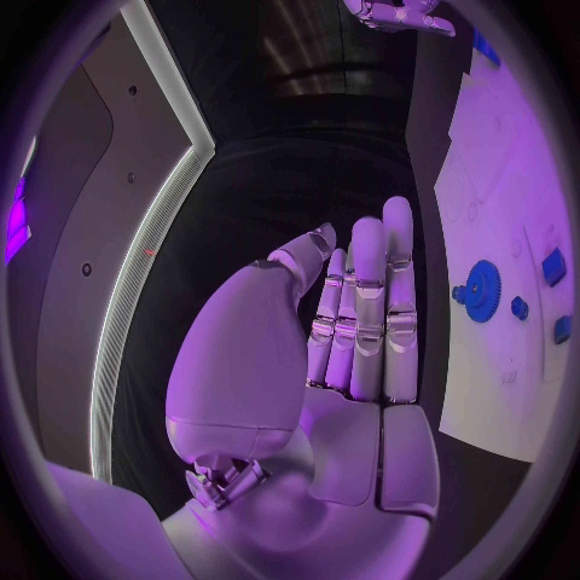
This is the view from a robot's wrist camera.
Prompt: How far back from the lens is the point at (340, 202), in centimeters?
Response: Approx. 72.4 cm

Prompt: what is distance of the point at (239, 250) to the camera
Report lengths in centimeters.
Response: Approx. 82.2 cm

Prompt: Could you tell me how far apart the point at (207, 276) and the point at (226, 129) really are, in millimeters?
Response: Approx. 1487 mm

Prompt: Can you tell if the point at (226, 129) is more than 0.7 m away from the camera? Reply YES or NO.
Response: YES

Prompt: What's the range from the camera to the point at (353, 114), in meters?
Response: Approx. 0.851 m

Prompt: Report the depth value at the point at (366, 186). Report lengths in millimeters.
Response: Approx. 706 mm

